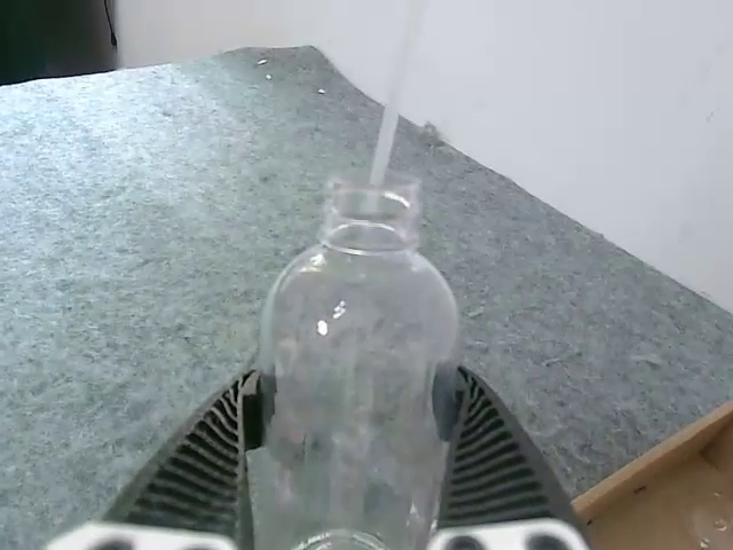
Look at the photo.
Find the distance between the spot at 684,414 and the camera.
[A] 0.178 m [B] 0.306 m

[B]

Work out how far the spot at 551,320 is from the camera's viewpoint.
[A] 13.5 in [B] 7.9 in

[A]

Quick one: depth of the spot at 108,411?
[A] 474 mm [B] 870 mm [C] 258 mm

[C]

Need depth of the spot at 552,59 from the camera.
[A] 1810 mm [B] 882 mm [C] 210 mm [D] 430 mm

[D]

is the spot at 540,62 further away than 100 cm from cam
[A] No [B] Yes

[A]

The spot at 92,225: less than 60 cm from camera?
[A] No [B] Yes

[B]

